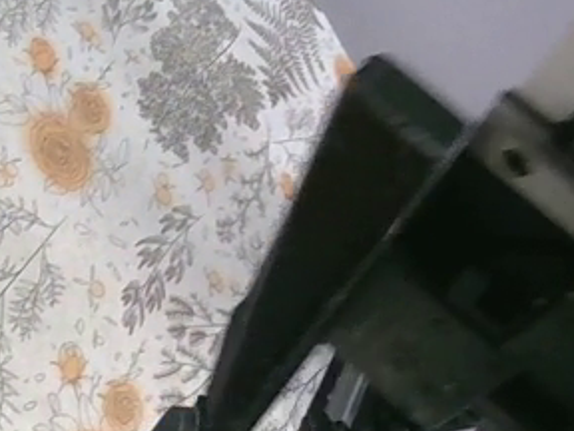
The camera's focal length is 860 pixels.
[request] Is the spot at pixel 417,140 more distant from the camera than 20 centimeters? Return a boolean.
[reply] False
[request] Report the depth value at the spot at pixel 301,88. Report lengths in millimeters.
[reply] 705 millimeters
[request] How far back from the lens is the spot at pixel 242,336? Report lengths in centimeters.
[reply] 17.1 centimeters
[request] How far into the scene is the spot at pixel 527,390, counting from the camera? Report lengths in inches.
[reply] 8.1 inches
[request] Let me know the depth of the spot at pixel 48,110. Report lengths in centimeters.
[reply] 47.1 centimeters
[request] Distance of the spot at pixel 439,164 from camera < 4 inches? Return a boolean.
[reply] False
